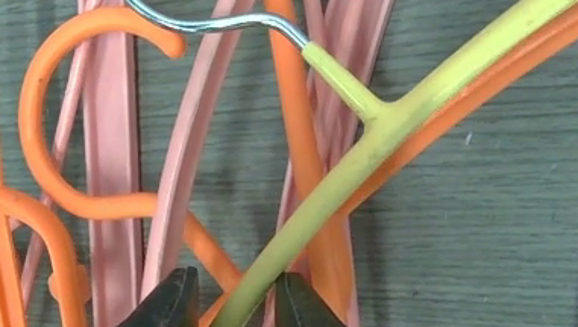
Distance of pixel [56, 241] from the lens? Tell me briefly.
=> The image puts pixel [56, 241] at a depth of 17.8 centimetres.
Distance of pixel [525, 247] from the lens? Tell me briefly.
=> The image puts pixel [525, 247] at a depth of 16.8 centimetres.
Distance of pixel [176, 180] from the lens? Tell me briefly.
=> The image puts pixel [176, 180] at a depth of 15.3 centimetres.
